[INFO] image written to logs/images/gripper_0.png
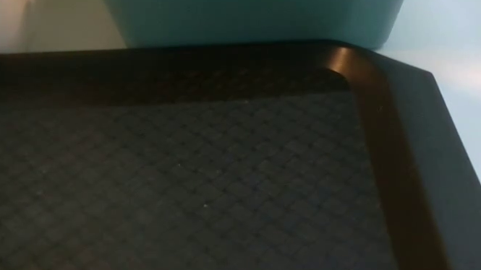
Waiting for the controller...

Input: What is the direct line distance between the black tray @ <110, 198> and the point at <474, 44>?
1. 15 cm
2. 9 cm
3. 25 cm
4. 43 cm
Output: 3
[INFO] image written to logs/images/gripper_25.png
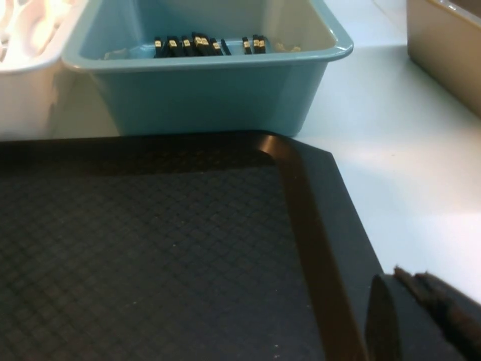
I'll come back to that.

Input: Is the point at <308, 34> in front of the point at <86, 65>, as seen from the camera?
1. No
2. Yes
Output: 1
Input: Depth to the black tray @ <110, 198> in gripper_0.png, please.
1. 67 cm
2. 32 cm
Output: 2
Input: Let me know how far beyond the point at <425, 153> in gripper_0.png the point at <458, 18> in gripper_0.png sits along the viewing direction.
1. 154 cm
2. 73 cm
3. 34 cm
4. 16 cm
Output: 4
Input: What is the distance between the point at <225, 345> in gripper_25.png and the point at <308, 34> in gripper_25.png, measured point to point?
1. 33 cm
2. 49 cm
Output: 1
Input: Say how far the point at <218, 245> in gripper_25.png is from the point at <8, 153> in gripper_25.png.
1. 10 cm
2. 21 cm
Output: 2
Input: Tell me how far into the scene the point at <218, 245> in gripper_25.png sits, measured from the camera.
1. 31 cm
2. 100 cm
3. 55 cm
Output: 1
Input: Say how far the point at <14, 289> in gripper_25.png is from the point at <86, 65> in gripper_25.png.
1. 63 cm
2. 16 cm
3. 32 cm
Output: 2
